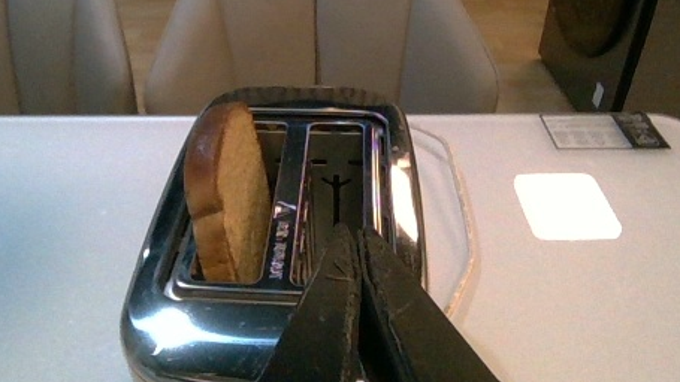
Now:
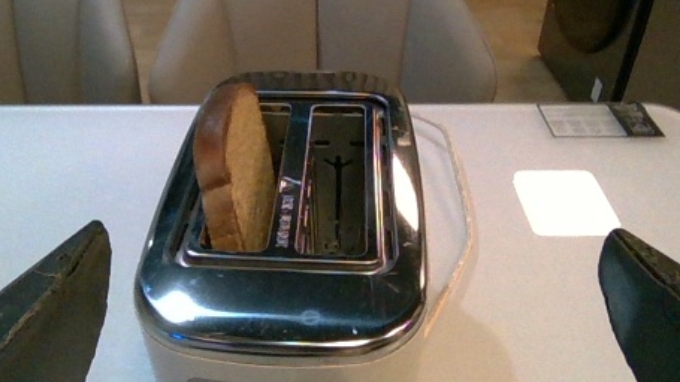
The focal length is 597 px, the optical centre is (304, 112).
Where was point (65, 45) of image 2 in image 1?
[59, 53]
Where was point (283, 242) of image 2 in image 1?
[277, 273]
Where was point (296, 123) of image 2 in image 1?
[292, 142]
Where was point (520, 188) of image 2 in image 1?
[524, 202]
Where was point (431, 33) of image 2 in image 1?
[431, 41]
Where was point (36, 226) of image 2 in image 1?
[28, 242]
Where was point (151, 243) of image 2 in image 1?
[140, 271]
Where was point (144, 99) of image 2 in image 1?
[139, 107]
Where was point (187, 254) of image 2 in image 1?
[177, 286]
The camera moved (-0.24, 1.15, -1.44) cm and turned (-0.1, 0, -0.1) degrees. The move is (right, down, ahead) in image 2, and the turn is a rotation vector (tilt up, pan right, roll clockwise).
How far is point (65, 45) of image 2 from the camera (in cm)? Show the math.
In image 1: (59, 53)
Lens distortion: small
Without the rotation = (59, 53) rotated by (0.1, 0, 0.1) degrees = (59, 52)
Parallax in y = 52 - 45 = 7 px, too small to triangulate
Depth by eye: about 94.8 cm
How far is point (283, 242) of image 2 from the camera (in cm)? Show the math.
In image 1: (277, 273)
Lens distortion: small
Without the rotation = (277, 273) rotated by (0.1, 0, 0.1) degrees = (277, 272)
Parallax in y = 272 - 242 = 30 px
Pixels from centre = 272 - 112 = 160 px
Depth = (focal length * move down - pixels from centre * move ahead) / parallax = (597 * 1.15 - 160 * (-1.44)) / 30 = (686.55 - (-230.4)) / 30 = 916.95 / 30 = 30.6 cm
